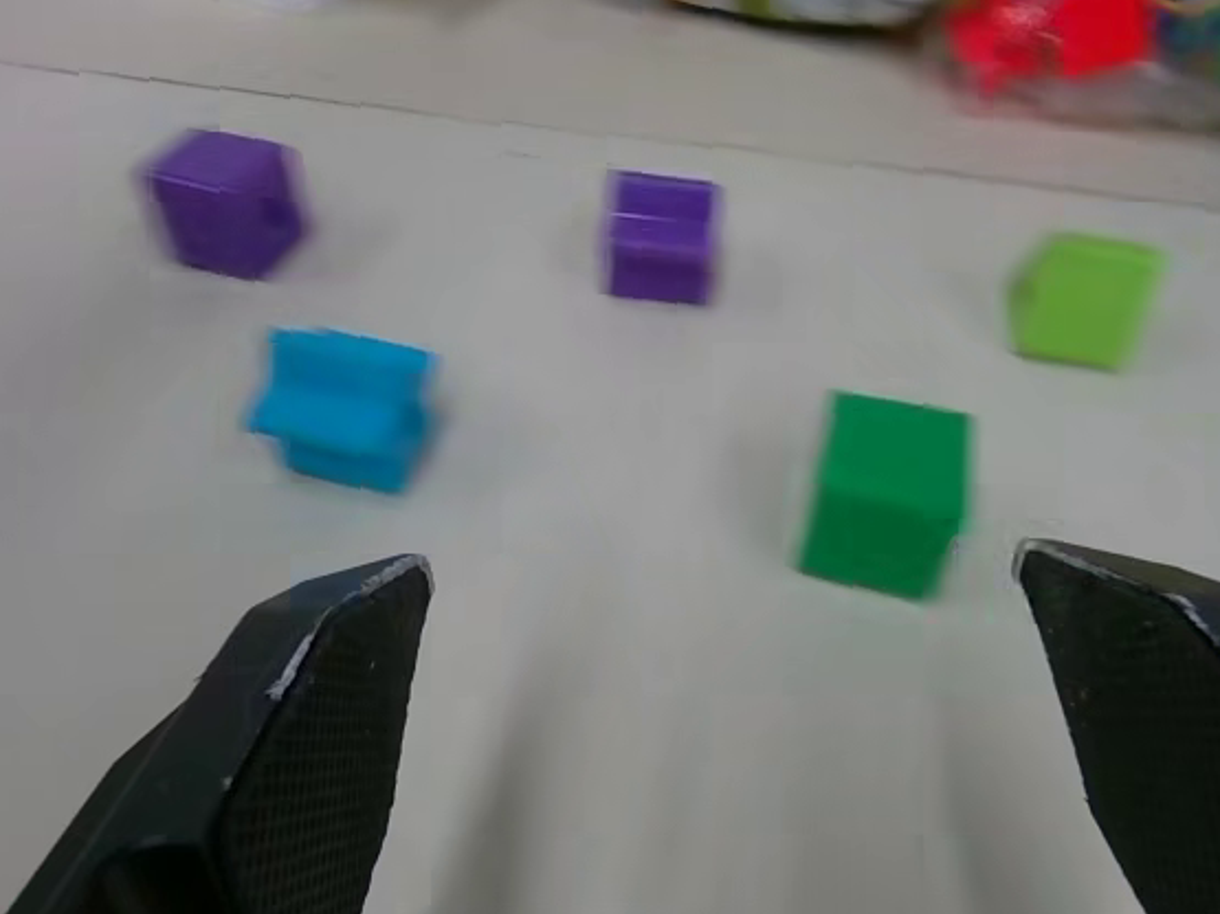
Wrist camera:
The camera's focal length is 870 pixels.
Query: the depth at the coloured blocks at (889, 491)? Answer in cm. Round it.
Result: 16 cm or so.
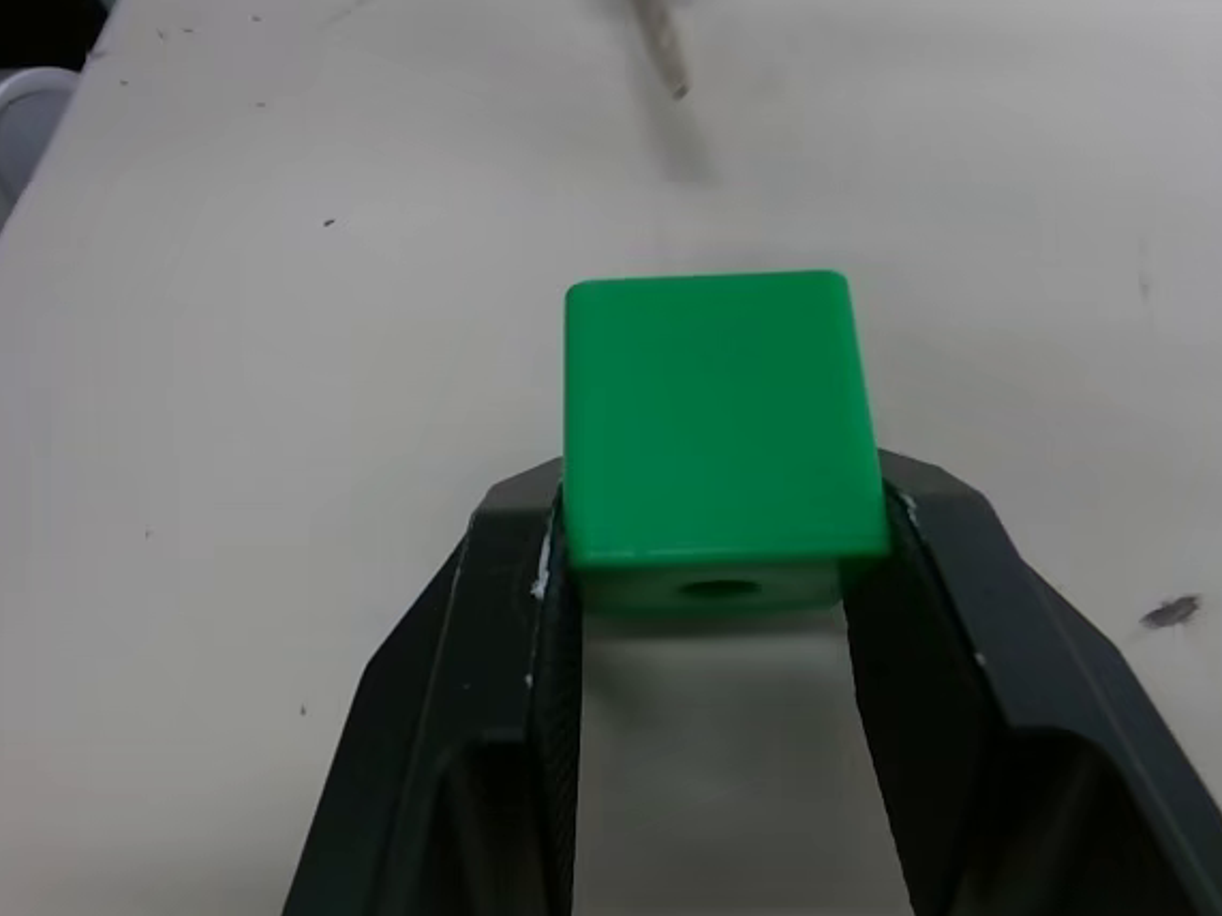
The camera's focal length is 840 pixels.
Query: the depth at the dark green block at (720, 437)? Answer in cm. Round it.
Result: 7 cm or so.
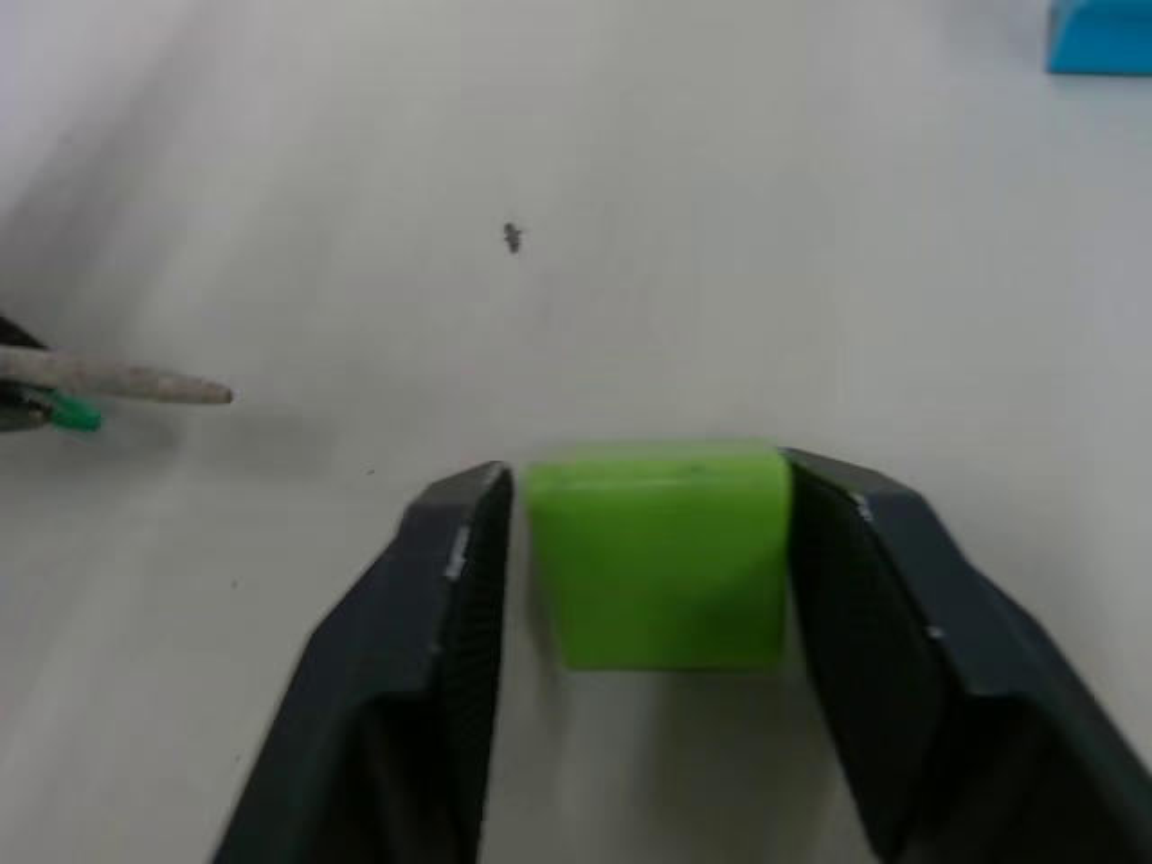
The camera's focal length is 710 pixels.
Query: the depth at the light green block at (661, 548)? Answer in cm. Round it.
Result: 8 cm or so.
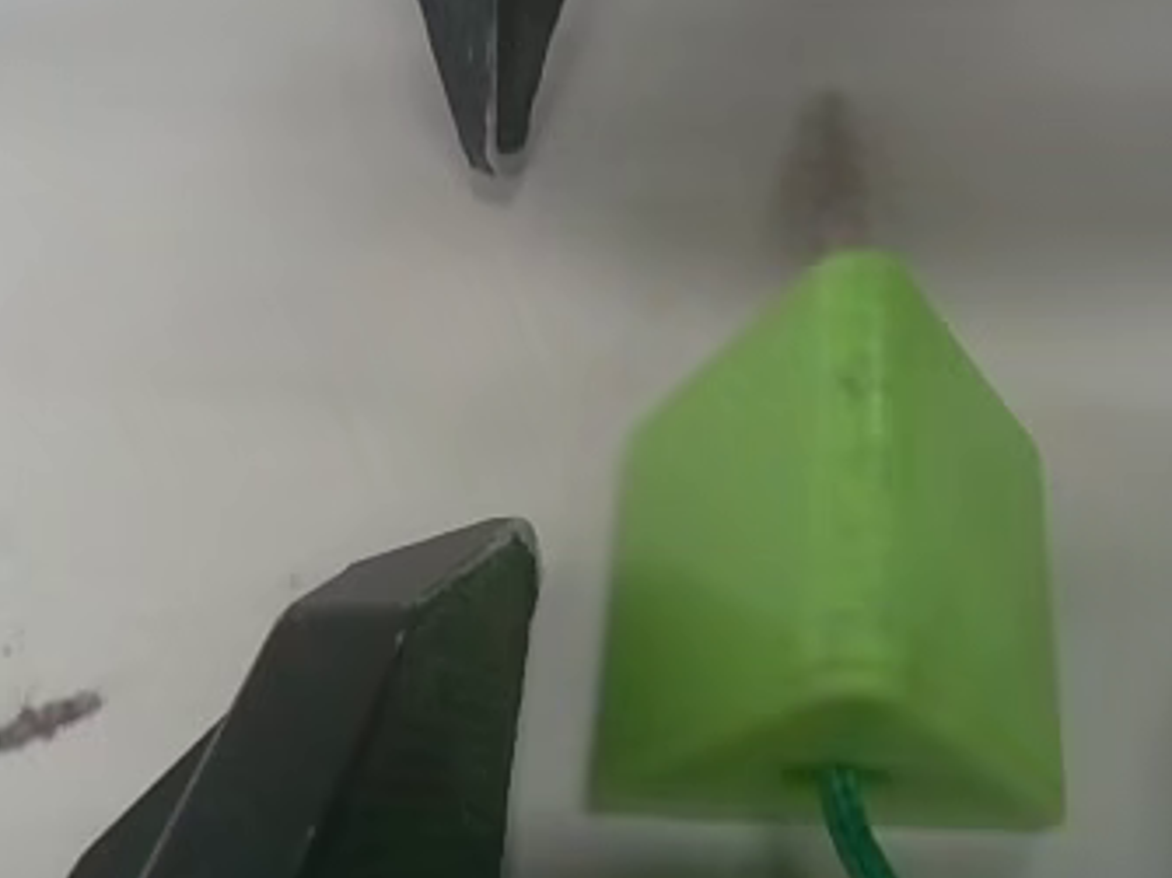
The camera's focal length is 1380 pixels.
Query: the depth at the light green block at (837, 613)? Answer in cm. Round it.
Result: 8 cm or so.
